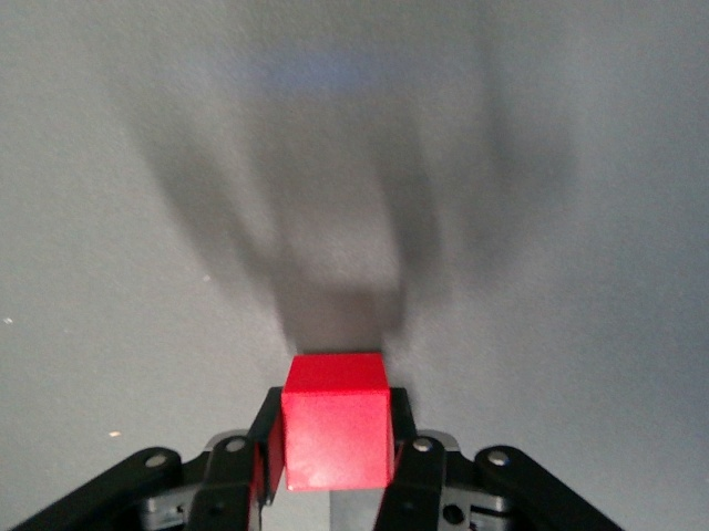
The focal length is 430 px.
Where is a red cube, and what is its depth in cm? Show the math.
Location: (336, 397)
Opposite edges: (333, 354), (340, 488)
Span in the image = sqrt((340 - 333)^2 + (488 - 354)^2) = 134 px
Physical span ≈ 4.6 cm
Depth = focal length * physical span / span in the image = 430 * 4.6 / 134 = 14.8 cm
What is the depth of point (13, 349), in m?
0.17
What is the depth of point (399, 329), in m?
0.17
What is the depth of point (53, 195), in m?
0.14
